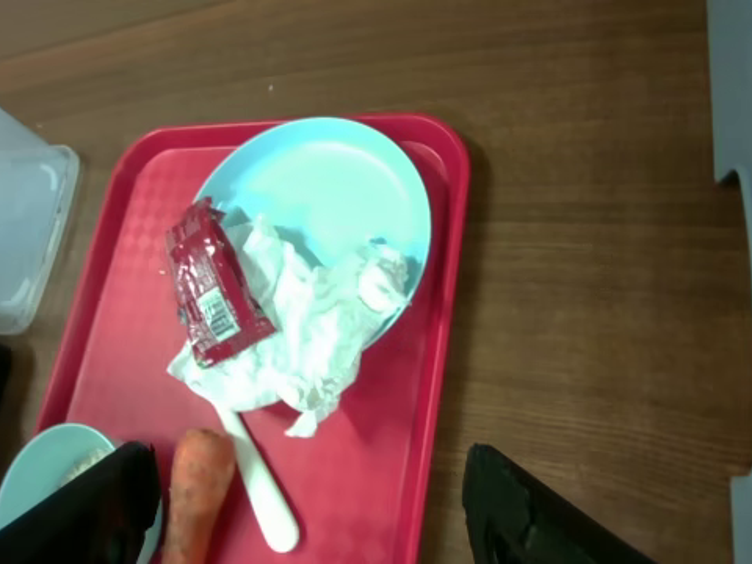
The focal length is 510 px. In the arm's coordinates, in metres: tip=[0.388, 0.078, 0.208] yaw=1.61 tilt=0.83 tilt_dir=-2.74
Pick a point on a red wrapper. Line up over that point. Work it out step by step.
Red wrapper: pixel (223, 315)
Where the gripper would land: (446, 460)
Gap right in the image ≈ -0.127 m
Gap up in the image ≈ 0.086 m
Image right, in the arm's axes = (cos(yaw), sin(yaw)) = (cos(1.61), sin(1.61)) = (-0.039, 0.999)
Image up, in the arm's axes = (-sin(yaw), cos(yaw)) = (-0.999, -0.039)
Move = gap right · image right + gap up · image up = -0.127 · (-0.039, 0.999) + 0.086 · (-0.999, -0.039) = (-0.081, -0.130) m
Goal = tip + move = (0.388, 0.078) + (-0.081, -0.130) = (0.307, -0.052) m
Length of the move = √((-0.081)² + (-0.130)²) = 0.153 m
Lined up before the move (within 0.02 m)? 0.153 ≥ 0.02, so no
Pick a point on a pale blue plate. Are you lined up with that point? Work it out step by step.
Pale blue plate: pixel (320, 174)
Where the gripper would land: (446, 460)
Gap right in the image ≈ -0.073 m
Gap up in the image ≈ 0.195 m
Image right, in the arm's axes = (cos(yaw), sin(yaw)) = (cos(1.61), sin(1.61)) = (-0.039, 0.999)
Image up, in the arm's axes = (-sin(yaw), cos(yaw)) = (-0.999, -0.039)
Move = gap right · image right + gap up · image up = -0.073 · (-0.039, 0.999) + 0.195 · (-0.999, -0.039) = (-0.192, -0.081) m
Goal = tip + move = (0.388, 0.078) + (-0.192, -0.081) = (0.196, -0.003) m
Length of the move = √((-0.192)² + (-0.081)²) = 0.208 m
Lined up (within 0.02 m)? 0.208 ≥ 0.02, so no
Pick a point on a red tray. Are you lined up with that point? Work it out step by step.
Red tray: pixel (351, 472)
Where the gripper would land: (446, 460)
Gap right in the image ≈ -0.055 m
Gap up in the image ≈ -0.007 m
Image right, in the arm's axes = (cos(yaw), sin(yaw)) = (cos(1.61), sin(1.61)) = (-0.039, 0.999)
Image up, in the arm's axes = (-sin(yaw), cos(yaw)) = (-0.999, -0.039)
Move = gap right · image right + gap up · image up = -0.055 · (-0.039, 0.999) + (-0.007) · (-0.999, -0.039) = (0.009, -0.055) m
Goal = tip + move = (0.388, 0.078) + (0.009, -0.055) = (0.397, 0.023) m
Length of the move = √(0.009² + (-0.055)²) = 0.056 m
Lined up (within 0.02 m)? 0.056 ≥ 0.02, so no
